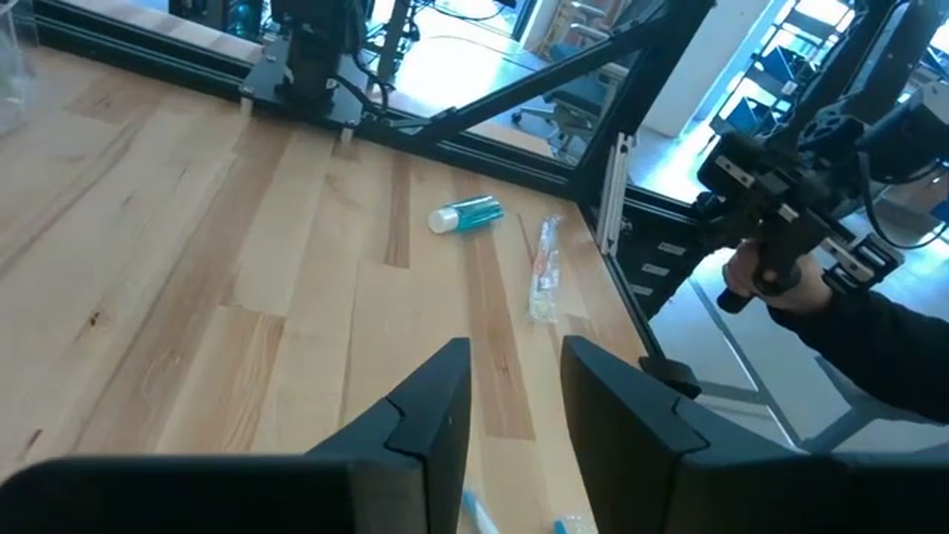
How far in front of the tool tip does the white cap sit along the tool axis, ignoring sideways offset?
36.1cm

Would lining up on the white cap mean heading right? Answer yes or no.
No

